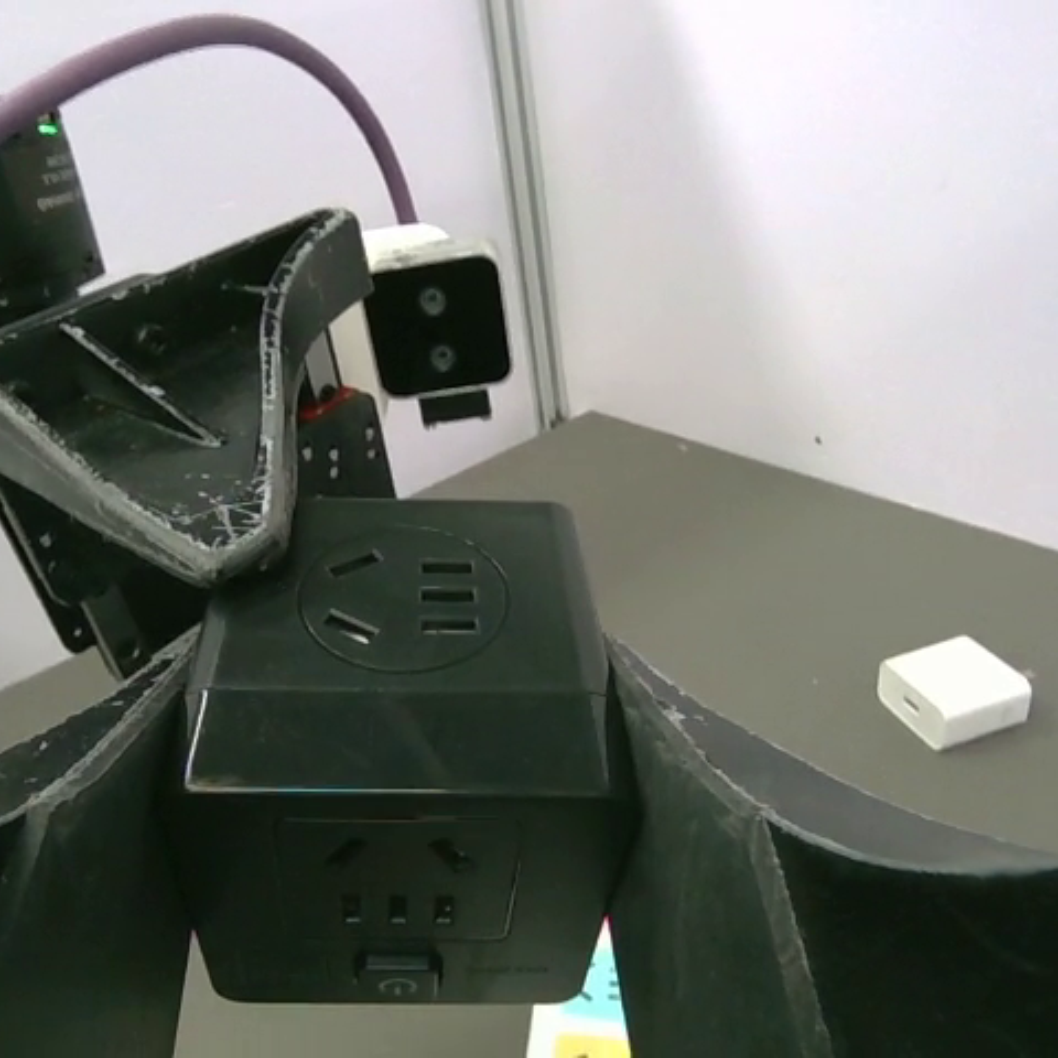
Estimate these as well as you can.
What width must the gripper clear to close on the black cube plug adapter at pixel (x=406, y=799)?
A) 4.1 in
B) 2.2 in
B

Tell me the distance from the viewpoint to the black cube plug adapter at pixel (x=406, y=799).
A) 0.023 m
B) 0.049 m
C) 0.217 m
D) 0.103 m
D

